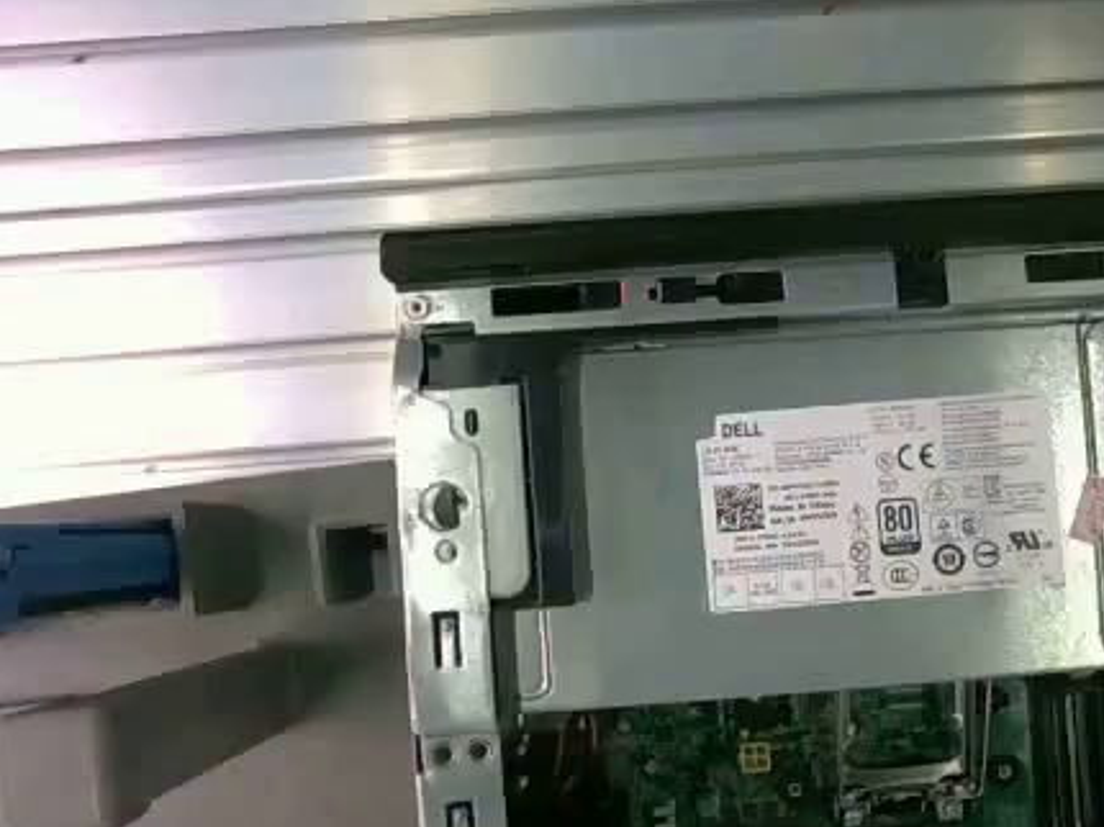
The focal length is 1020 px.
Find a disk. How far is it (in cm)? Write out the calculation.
Location: (16, 576)
Edges: (22, 525), (28, 617)
Apparent span = √((28 − 22)² + (617 − 525)²) = 92 px
Physical span ≈ 2.4 cm
Distance = focal length × physical span ÷ apparent span = 1020 × 2.4 ÷ 92 = 26.6 cm
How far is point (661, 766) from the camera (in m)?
0.356
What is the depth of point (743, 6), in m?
0.389
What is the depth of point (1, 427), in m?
0.376
